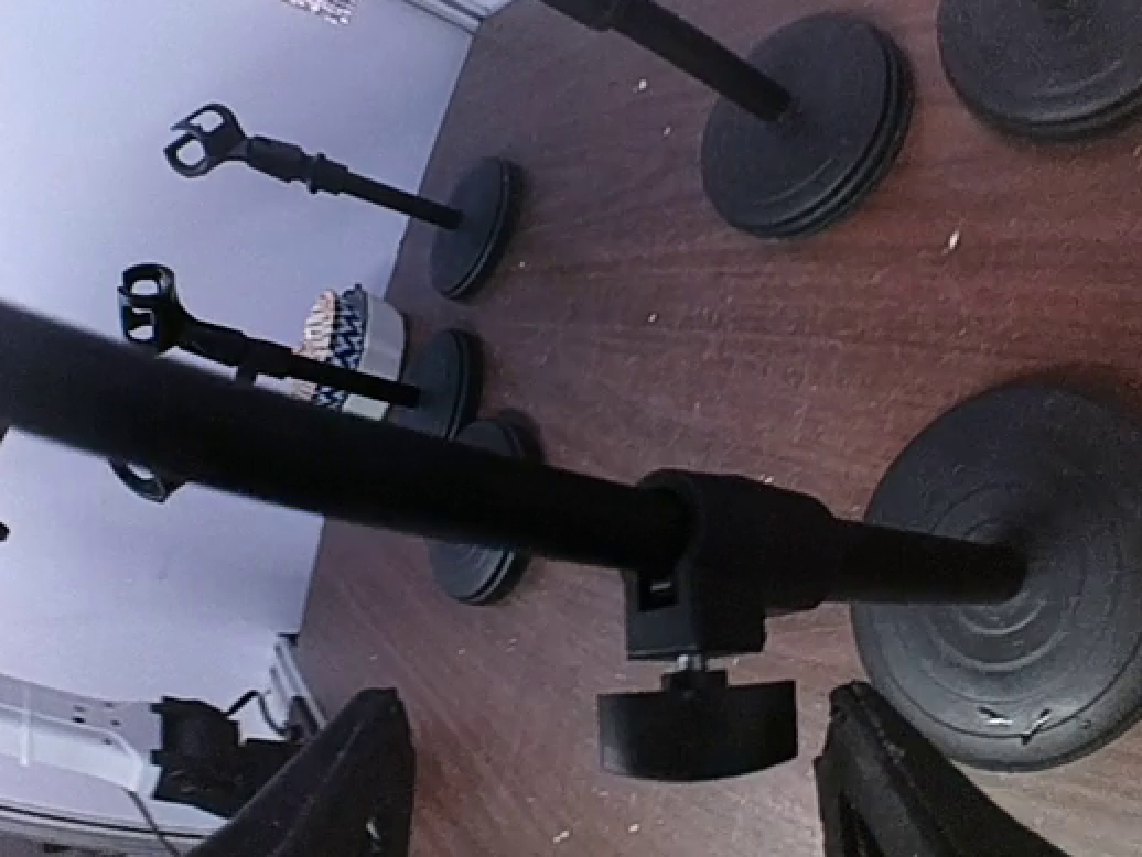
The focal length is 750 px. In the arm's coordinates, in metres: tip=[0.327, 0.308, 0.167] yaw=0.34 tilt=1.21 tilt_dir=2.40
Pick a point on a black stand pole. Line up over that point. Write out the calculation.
Black stand pole: pixel (1079, 3)
Where the gripper would land: (622, 726)
Offset right in the image: about 0.094 m
Offset up in the image: about 0.191 m
Image right, in the arm's axes = (cos(yaw), sin(yaw)) = (cos(0.34), sin(0.34)) = (0.943, 0.333)
Image up, in the arm's axes = (-sin(yaw), cos(yaw)) = (-0.333, 0.943)
Move = offset right * image right + offset up * image up = 0.094 * (0.943, 0.333) + 0.191 * (-0.333, 0.943) = (0.025, 0.211) m
Target = tip + move = (0.327, 0.308) + (0.025, 0.211) = (0.352, 0.519) m
Distance to move = sqrt(0.025^2 + 0.211^2) = 0.212 m
Lined up before moving (within 0.02 m)? 0.212 >= 0.02, so no
